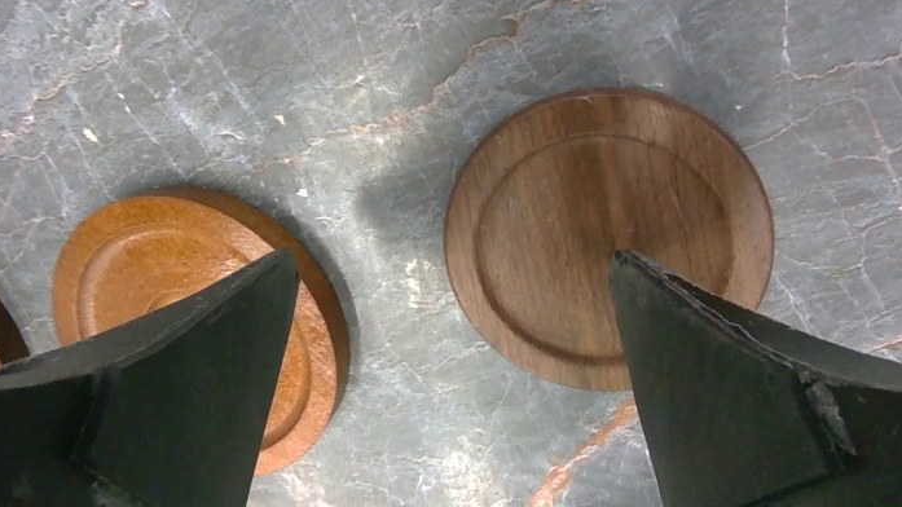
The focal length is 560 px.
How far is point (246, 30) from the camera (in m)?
0.167
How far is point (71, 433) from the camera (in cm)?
6.3
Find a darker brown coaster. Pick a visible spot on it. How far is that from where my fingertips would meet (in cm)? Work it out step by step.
Where the fingertips would meet: at (450, 261), depth ~ 15.0 cm
Darker brown coaster: at (610, 171), depth ~ 15.0 cm
Forward = object depth - fingertip depth = 15.0 - 15.0 = 0.0 cm
Right of the fingertips ~ 4.3 cm
Down from the fingertips ~ -2.4 cm
Distance = sqrt(forward**2 + right**2 + down**2) = sqrt(0.0**2 + 4.3**2 + (-2.4)**2) = 4.9 cm
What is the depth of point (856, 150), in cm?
14.1
